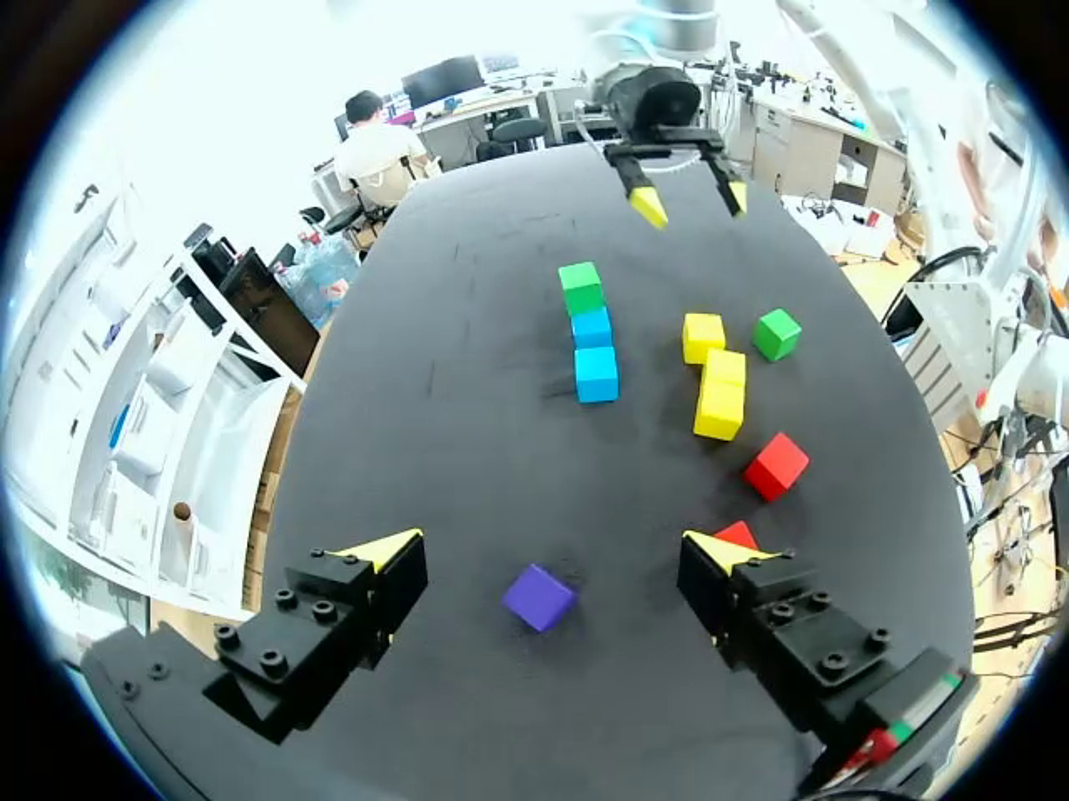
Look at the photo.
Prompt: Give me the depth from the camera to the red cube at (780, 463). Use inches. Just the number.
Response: 7.5

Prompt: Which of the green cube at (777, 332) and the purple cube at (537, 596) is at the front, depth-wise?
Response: purple cube

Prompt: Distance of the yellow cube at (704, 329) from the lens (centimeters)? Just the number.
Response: 25.7

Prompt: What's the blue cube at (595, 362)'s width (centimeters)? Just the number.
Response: 3.0

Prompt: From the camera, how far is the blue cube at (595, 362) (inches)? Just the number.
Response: 10.1

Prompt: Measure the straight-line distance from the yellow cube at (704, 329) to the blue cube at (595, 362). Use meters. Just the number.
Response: 0.094

